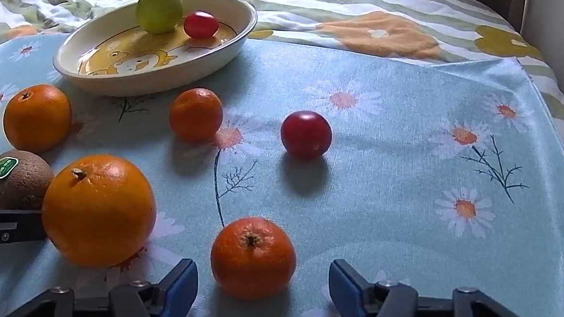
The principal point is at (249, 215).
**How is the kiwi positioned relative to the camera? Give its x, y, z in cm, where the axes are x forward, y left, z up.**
(17.9, 14.3, -0.1)

